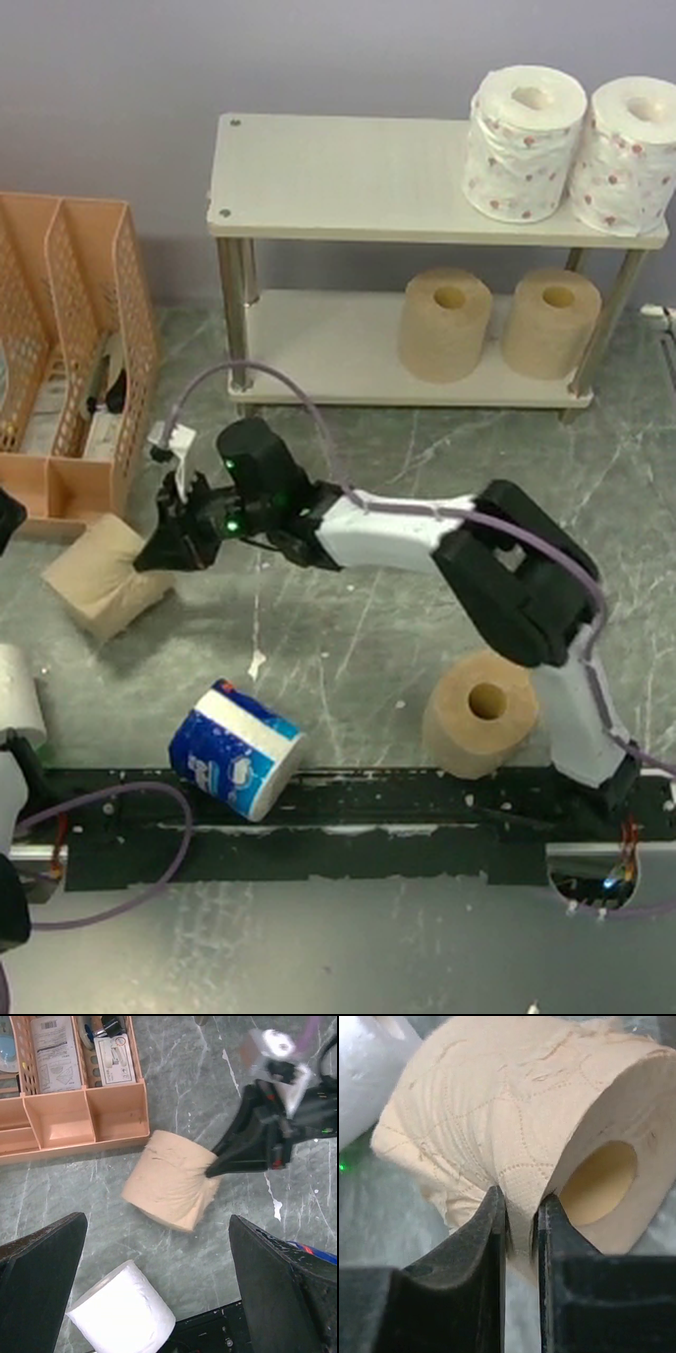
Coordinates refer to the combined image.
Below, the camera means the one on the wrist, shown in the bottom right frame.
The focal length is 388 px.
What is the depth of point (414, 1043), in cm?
30.0
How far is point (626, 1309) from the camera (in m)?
0.032
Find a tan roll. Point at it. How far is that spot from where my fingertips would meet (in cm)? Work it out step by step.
Where the fingertips would meet: pixel (537, 1196), depth ≈ 14.9 cm
Tan roll: pixel (517, 1108), depth ≈ 13.5 cm
Ahead = object depth - fingertip depth = 13.5 - 14.9 = -1.4 cm
Right of the fingertips ≈ -0.7 cm
Down from the fingertips ≈ -3.2 cm
Total distance = √(ahead² + right² + down²) = √((-1.4)² + (-0.7)² + (-3.2)²) = 3.6 cm
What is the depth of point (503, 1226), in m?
0.123
